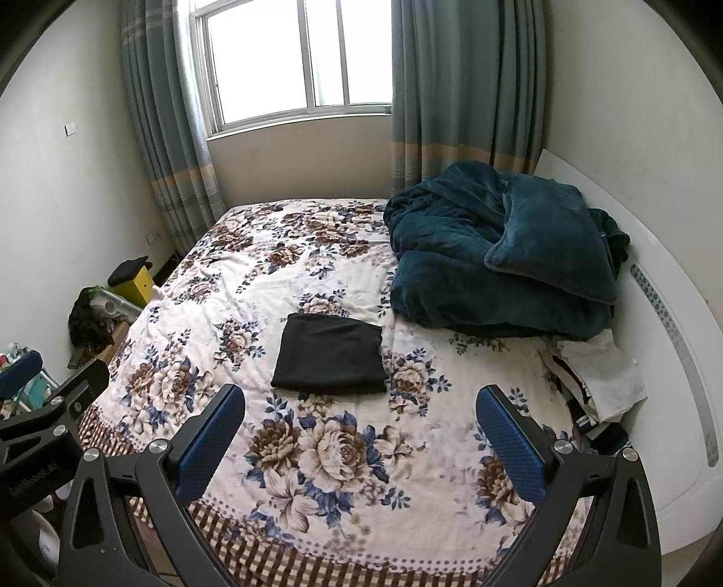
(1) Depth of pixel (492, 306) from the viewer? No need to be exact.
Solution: 863 mm
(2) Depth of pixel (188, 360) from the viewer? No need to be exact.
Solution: 894 mm
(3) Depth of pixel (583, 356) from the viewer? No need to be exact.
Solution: 748 mm
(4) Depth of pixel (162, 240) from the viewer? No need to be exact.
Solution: 2027 mm
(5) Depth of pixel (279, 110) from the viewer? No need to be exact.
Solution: 1597 mm
